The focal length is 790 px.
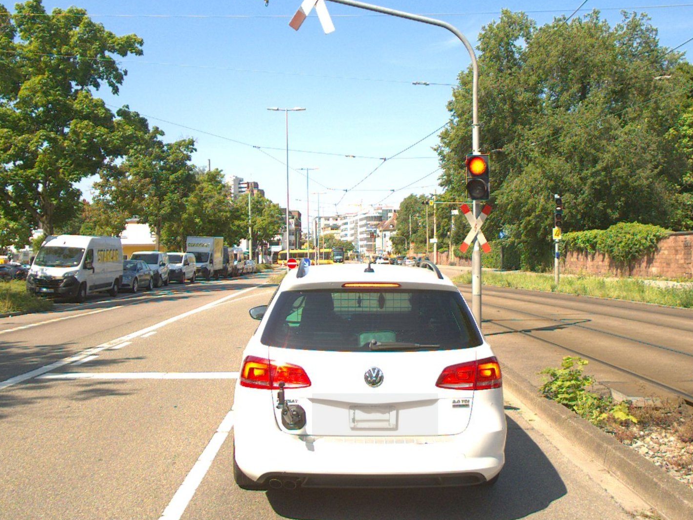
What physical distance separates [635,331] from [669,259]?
23.0m

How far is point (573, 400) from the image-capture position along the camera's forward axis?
7.49 meters

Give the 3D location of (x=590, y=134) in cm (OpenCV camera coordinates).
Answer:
(1597, -781, 5144)

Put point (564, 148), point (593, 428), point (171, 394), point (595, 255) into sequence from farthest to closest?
1. point (564, 148)
2. point (595, 255)
3. point (171, 394)
4. point (593, 428)

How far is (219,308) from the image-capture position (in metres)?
23.3

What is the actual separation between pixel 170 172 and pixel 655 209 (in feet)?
112

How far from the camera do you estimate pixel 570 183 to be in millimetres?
50614

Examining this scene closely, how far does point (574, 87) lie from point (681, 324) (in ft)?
133

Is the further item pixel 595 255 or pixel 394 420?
pixel 595 255

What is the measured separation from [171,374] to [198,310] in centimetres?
1225

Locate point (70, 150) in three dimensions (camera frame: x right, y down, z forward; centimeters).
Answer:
(-1078, -407, 3092)

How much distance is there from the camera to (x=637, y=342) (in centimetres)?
1219

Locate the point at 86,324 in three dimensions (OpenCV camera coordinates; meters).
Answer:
(-6.12, 1.44, 18.72)

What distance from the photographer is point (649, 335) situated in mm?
13103

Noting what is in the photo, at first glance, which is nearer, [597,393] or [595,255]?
[597,393]

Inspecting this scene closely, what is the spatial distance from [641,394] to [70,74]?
103 ft

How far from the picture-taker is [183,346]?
13456mm

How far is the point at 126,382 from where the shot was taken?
9.59m

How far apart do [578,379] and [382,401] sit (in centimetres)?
393

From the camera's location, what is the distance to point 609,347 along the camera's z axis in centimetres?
1166

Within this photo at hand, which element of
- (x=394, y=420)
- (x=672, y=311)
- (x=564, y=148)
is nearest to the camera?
(x=394, y=420)

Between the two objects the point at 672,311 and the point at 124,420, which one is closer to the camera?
the point at 124,420

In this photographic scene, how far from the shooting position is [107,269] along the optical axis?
109 feet
